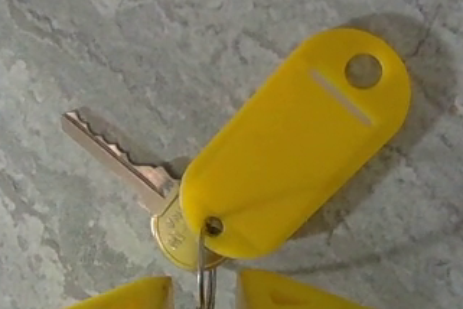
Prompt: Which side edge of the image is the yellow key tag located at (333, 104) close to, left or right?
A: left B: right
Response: B

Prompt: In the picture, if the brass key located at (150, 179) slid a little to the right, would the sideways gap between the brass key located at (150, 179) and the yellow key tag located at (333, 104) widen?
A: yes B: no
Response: B

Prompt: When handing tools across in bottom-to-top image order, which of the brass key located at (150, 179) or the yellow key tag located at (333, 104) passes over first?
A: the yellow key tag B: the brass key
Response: B

